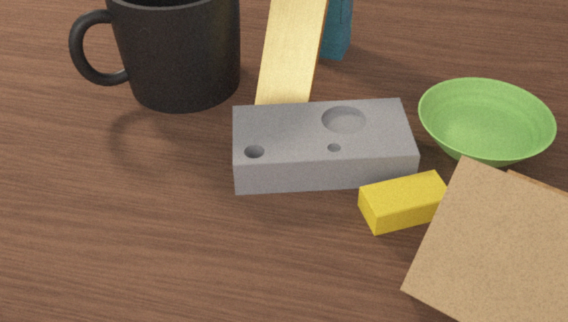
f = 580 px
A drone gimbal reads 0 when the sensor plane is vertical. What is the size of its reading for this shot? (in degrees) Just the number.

42

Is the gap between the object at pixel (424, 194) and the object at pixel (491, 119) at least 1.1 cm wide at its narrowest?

yep

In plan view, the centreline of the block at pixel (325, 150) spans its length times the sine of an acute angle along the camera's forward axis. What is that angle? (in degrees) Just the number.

4

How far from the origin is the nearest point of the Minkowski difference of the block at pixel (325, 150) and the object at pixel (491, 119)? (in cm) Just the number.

1.1

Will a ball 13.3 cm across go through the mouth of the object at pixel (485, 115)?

nope

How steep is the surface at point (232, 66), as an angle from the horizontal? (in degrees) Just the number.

86

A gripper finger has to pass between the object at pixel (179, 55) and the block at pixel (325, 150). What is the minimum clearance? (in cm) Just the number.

3.6

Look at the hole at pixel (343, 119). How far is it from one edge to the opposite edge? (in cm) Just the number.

3.1

